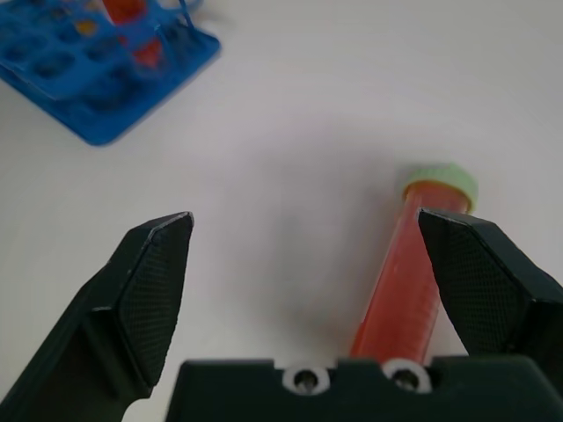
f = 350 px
**Question:** What's farther from the viewpoint: pixel [400, 290] or pixel [271, 235]?
**Answer:** Pixel [271, 235]

**Question:** closer one? pixel [524, 320] / the red tube @ [405, 281]
**Answer:** Pixel [524, 320]

**Question:** What distance separates pixel [461, 176] from the camera? (in mm) No need to be exact.
**Answer:** About 168 mm

**Question:** Report the depth value at pixel [266, 305]. (in mm) No need to be exact.
**Answer:** About 172 mm

